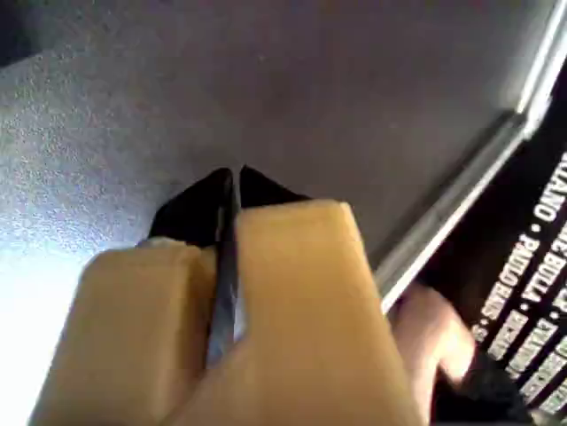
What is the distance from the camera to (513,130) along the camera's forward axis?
1.675 ft
